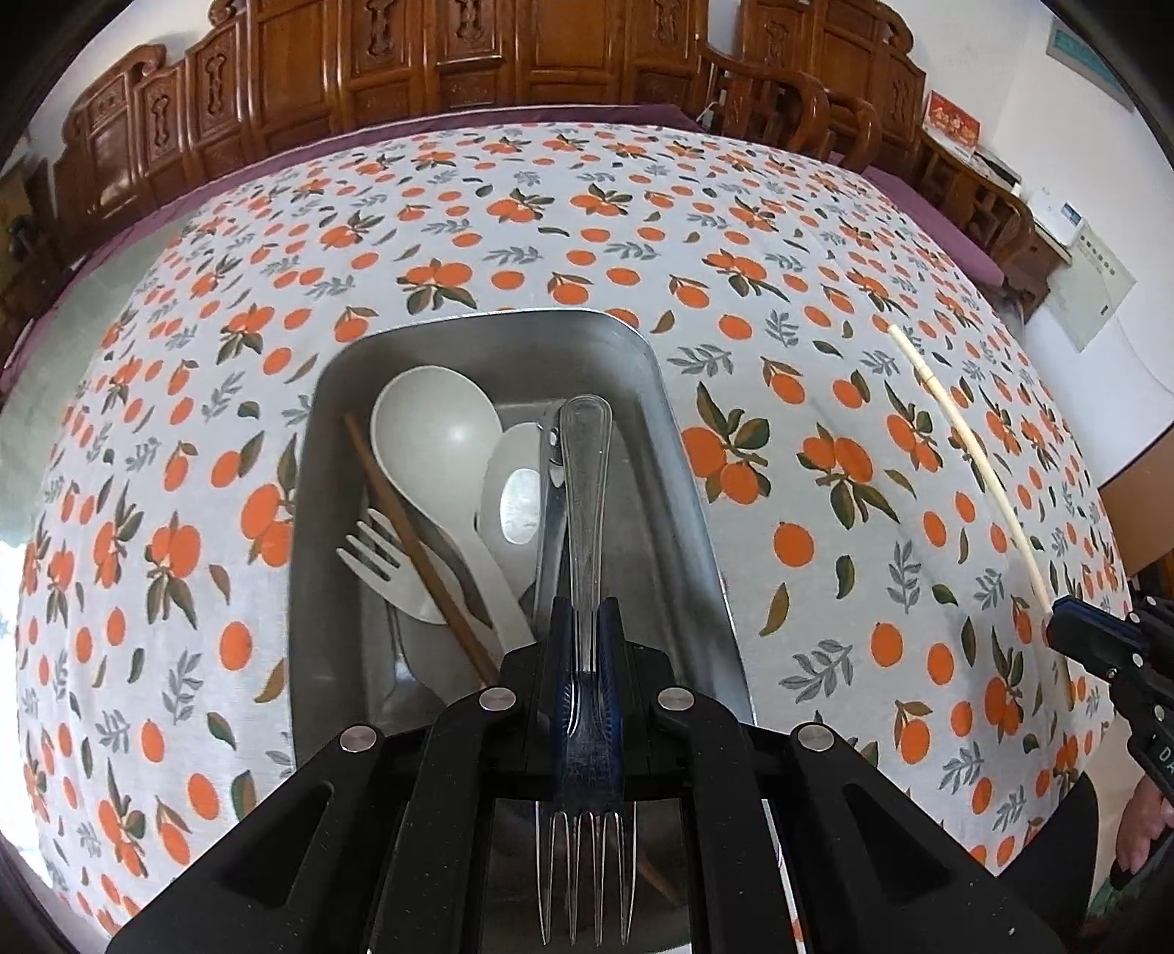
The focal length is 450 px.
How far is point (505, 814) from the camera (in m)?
0.127
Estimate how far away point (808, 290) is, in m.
0.280
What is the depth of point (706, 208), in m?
0.324
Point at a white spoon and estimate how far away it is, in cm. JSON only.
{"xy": [511, 494], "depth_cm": 16.6}
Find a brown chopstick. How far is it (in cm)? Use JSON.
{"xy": [389, 501], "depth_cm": 14.9}
